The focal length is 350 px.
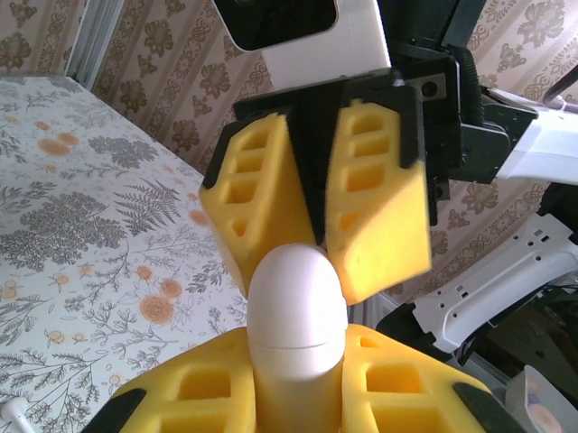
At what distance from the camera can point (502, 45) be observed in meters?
0.592

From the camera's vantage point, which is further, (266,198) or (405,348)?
(266,198)

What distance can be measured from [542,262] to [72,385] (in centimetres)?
48.2

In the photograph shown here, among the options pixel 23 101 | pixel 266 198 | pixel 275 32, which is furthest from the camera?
pixel 23 101

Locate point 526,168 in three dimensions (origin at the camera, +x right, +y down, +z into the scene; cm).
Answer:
(18.4, -3.8, 27.3)

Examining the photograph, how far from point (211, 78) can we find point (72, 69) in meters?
0.302

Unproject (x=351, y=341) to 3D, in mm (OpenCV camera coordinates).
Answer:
(13, 28, 78)

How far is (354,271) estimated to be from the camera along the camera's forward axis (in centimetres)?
8.4

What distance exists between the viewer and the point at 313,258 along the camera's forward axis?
0.245ft

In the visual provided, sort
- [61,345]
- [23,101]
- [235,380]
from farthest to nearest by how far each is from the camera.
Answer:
[23,101] > [61,345] > [235,380]

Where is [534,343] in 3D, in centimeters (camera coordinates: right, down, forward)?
(85.2, 44.4, 122.4)

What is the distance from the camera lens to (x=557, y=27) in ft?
1.863

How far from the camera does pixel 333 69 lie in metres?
0.141

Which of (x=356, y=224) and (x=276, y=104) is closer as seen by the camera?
(x=356, y=224)

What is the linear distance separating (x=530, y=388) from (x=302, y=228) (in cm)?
83.9

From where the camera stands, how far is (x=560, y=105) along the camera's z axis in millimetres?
279

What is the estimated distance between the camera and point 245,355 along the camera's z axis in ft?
0.238

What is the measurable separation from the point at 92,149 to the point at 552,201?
0.651 meters

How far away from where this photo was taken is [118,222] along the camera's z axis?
0.482 m

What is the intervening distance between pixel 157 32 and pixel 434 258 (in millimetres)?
741

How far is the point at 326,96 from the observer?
0.139m

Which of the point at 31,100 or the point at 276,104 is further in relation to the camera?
the point at 31,100

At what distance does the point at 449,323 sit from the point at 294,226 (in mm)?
368
